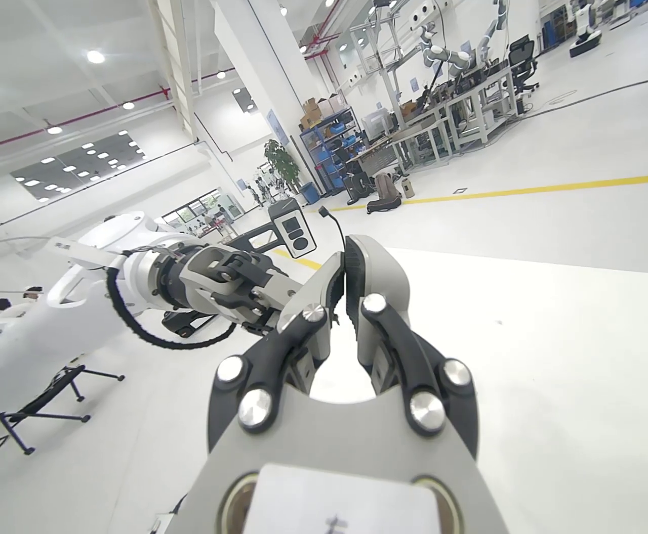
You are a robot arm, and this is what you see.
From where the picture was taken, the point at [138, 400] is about 2.05 m away.
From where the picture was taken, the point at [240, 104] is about 6.47 m away.
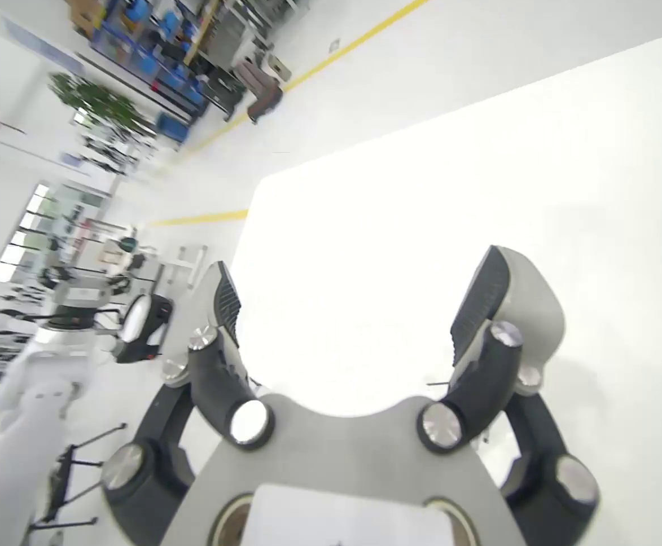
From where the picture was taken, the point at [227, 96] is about 3.32 m away.
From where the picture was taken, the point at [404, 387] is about 0.39 m away.
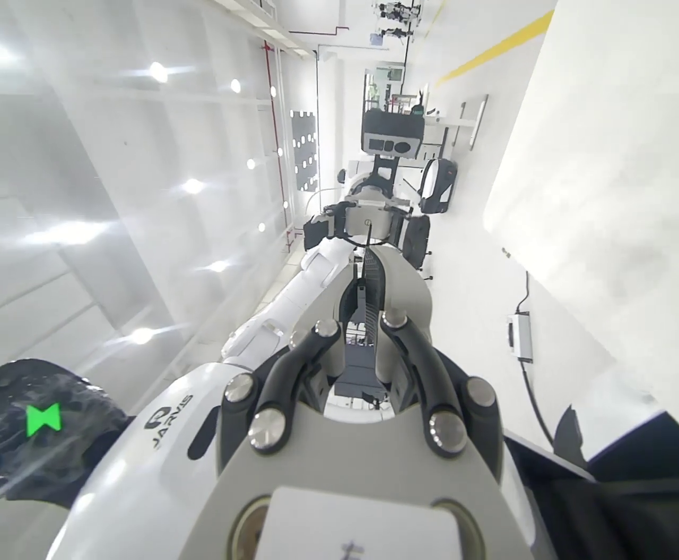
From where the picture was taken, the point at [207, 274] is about 5.31 m away.
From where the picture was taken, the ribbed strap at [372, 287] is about 0.12 m away.
